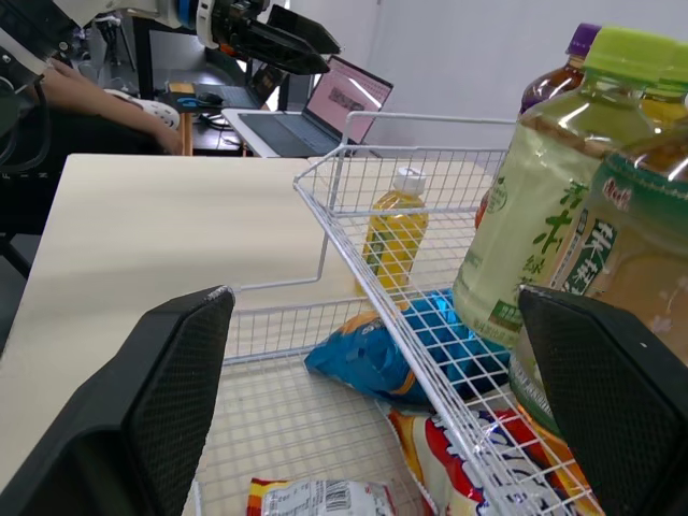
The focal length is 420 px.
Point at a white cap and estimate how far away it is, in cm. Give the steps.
Position in the image: (410, 180)
Opposite edges: (395, 178), (424, 184)
Span in pixels = sqrt((424 - 395)^2 + (184 - 178)^2) = 30 px
True span ≈ 2.8 cm
Distance from the camera = focal length * true span / span in pixels = 420 * 2.8 / 30 = 39.2 cm
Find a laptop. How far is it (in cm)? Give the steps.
Position in the image: (309, 133)
Opposite edges: (267, 143), (376, 76)
Span in pixels = sqrt((376 - 267)^2 + (143 - 76)^2) = 128 px
True span ≈ 34.5 cm
Distance from the camera = focal length * true span / span in pixels = 420 * 34.5 / 128 = 113.2 cm
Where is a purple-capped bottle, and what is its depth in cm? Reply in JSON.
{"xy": [562, 80], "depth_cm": 25.4}
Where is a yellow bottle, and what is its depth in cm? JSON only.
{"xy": [395, 235], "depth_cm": 39.8}
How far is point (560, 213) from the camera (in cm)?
17.8
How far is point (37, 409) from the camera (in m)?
0.295
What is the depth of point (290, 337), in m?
0.393
